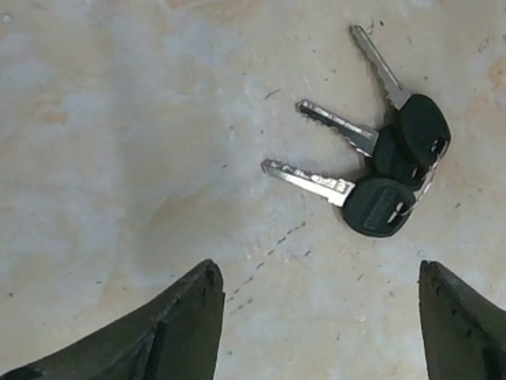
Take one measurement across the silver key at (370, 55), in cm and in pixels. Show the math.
Actual size ≈ 3.8 cm
Opposite edges: (350, 28), (405, 103)
Size in pixels = √((405 − 350)² + (103 − 28)²) = 93 px
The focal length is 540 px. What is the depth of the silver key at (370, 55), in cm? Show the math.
Depth = focal length × actual size / size in pixels = 540 × 3.8 / 93 = 22.1 cm
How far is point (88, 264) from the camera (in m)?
0.173
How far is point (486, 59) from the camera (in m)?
0.237
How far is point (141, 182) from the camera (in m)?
0.176
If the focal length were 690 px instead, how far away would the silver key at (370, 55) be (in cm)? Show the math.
Depth = focal length × actual size / size in pixels = 690 × 3.8 / 93 = 28.2 cm
